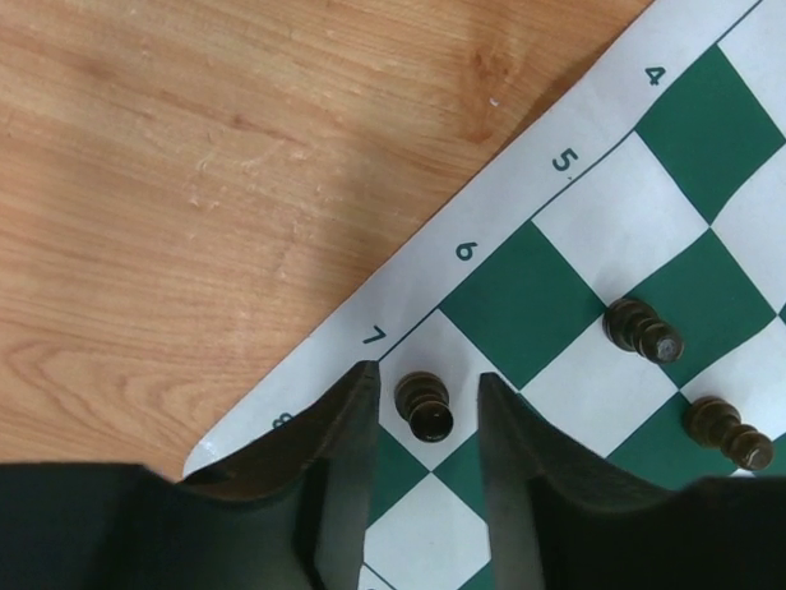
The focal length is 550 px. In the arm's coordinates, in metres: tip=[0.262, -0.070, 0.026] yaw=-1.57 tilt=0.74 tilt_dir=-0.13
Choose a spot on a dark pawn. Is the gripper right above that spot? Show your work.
Dark pawn: pixel (634, 328)
Going straight down, the gripper lands at: (420, 367)
Error right in the image: about 0.058 m
Error up in the image: about 0.014 m
Image right, in the arm's axes = (cos(yaw), sin(yaw)) = (cos(-1.57), sin(-1.57)) = (0.001, -1.000)
Image up, in the arm's axes = (-sin(yaw), cos(yaw)) = (1.000, 0.001)
Move = error right * image right + error up * image up = 0.058 * (0.001, -1.000) + 0.014 * (1.000, 0.001) = (0.014, -0.058) m
Target = tip + move = (0.262, -0.070) + (0.014, -0.058) = (0.276, -0.128) m
Distance to move = sqrt(0.014^2 + (-0.058)^2) = 0.060 m
Lined up (within 0.02 m)? 0.060 >= 0.02, so no
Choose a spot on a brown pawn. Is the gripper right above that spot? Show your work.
Brown pawn: pixel (713, 424)
Going straight down, the gripper lands at: (420, 367)
Error right in the image: about 0.089 m
Error up in the image: about -0.016 m
Image right, in the arm's axes = (cos(yaw), sin(yaw)) = (cos(-1.57), sin(-1.57)) = (0.001, -1.000)
Image up, in the arm's axes = (-sin(yaw), cos(yaw)) = (1.000, 0.001)
Move = error right * image right + error up * image up = 0.089 * (0.001, -1.000) + (-0.016) * (1.000, 0.001) = (-0.016, -0.089) m
Target = tip + move = (0.262, -0.070) + (-0.016, -0.089) = (0.246, -0.159) m
Distance to move = sqrt((-0.016)^2 + (-0.089)^2) = 0.090 m
Lined up (within 0.02 m)? 0.090 >= 0.02, so no
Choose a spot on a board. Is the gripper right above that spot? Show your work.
Board: pixel (727, 185)
Going straight down, the gripper lands at: (420, 367)
Error right in the image: about 0.090 m
Error up in the image: about 0.055 m
Image right, in the arm's axes = (cos(yaw), sin(yaw)) = (cos(-1.57), sin(-1.57)) = (0.001, -1.000)
Image up, in the arm's axes = (-sin(yaw), cos(yaw)) = (1.000, 0.001)
Move = error right * image right + error up * image up = 0.090 * (0.001, -1.000) + 0.055 * (1.000, 0.001) = (0.055, -0.090) m
Target = tip + move = (0.262, -0.070) + (0.055, -0.090) = (0.317, -0.160) m
Distance to move = sqrt(0.055^2 + (-0.090)^2) = 0.105 m
Lined up (within 0.02 m)? 0.105 >= 0.02, so no
